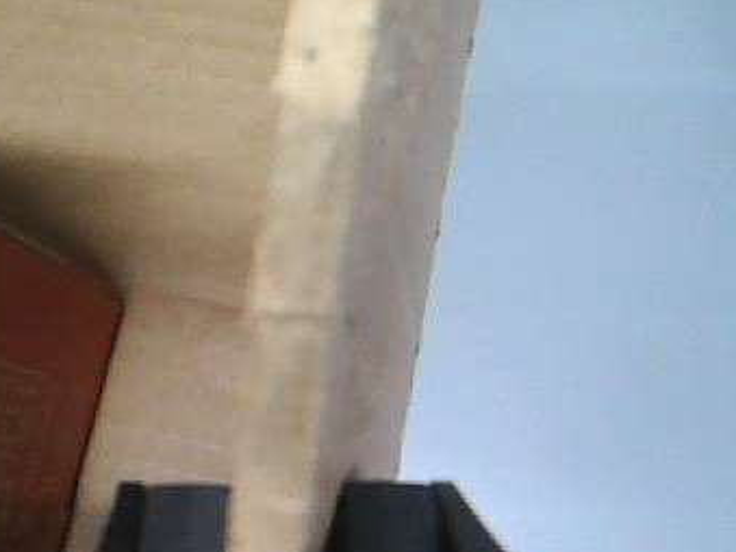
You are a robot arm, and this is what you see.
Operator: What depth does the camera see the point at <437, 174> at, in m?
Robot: Roughly 0.181 m.
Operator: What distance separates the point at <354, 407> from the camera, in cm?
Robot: Roughly 10.4 cm.
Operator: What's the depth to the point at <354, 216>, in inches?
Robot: Roughly 3.3 in.
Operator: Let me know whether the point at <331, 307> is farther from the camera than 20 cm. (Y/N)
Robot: N.
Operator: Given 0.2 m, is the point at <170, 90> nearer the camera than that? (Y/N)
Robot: N.
